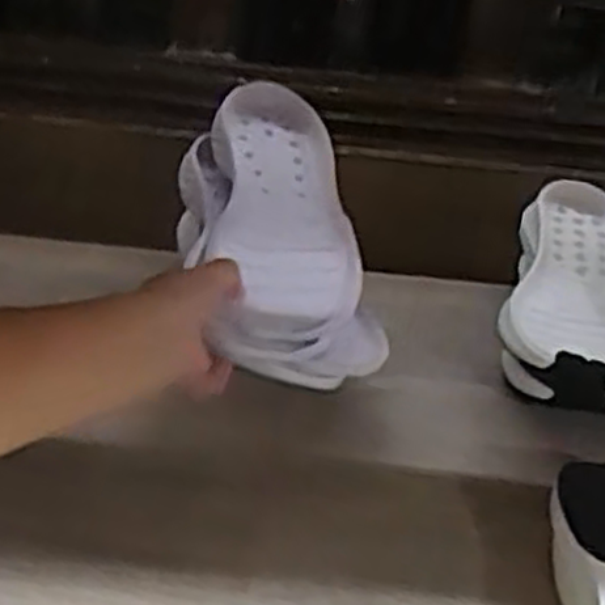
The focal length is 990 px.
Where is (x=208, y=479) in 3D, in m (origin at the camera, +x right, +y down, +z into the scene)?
(-0.057, 0.106, 0.601)

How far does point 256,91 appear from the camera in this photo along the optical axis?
819 millimetres

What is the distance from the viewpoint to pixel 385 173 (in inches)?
60.65

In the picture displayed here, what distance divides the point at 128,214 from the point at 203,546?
0.997m

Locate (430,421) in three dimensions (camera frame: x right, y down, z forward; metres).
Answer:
(0.086, 0.080, 0.691)

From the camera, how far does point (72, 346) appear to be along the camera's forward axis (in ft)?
1.562

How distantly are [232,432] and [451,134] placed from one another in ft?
4.432

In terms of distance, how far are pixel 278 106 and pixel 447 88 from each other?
1224 mm

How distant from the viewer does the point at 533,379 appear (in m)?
0.690

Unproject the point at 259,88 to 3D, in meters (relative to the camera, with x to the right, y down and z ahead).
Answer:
(-0.037, -0.181, 0.820)

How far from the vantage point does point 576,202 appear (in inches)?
34.75

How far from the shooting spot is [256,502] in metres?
0.589

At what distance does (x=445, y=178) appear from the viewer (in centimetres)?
151.3

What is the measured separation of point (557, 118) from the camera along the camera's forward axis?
6.946 ft

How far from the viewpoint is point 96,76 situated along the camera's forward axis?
6.556ft
